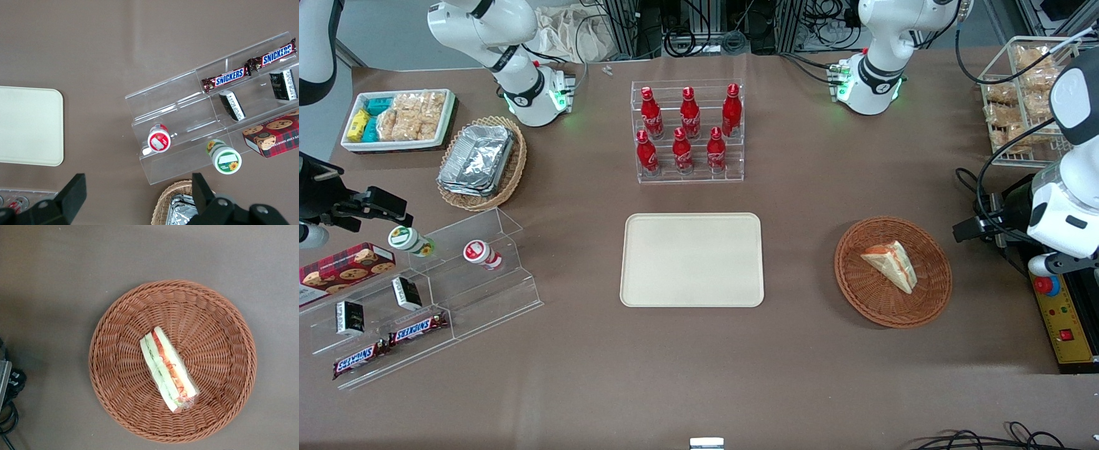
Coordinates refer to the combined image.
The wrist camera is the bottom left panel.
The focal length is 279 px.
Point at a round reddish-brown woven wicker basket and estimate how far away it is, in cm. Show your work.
Position in the image: (126, 414)
Endpoints: (88, 361), (256, 361)
Size in pixels = 256 - 88 = 168 px
True size ≈ 29.1 cm
Depth = focal length * true size / size in pixels = 279 * 29.1 / 168 = 48.3 cm
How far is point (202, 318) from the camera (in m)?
0.510
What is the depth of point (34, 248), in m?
0.506
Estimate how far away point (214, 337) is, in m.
0.517
